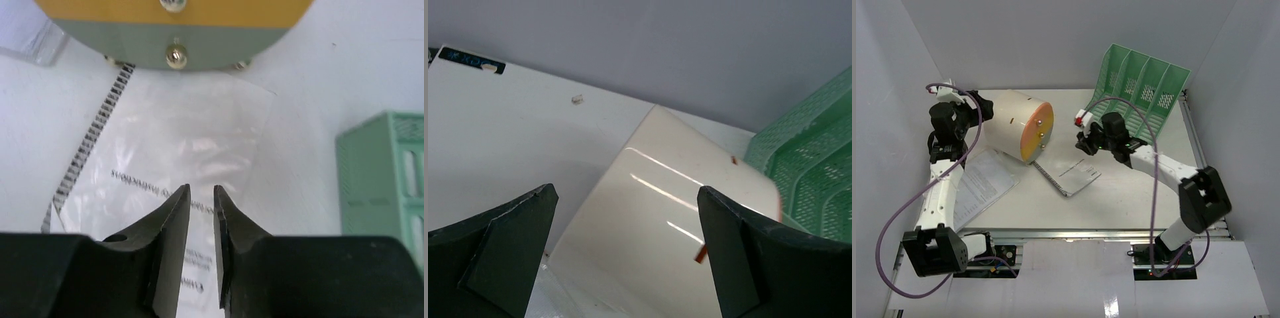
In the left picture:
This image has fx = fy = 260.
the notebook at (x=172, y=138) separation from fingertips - 164 millimeters.
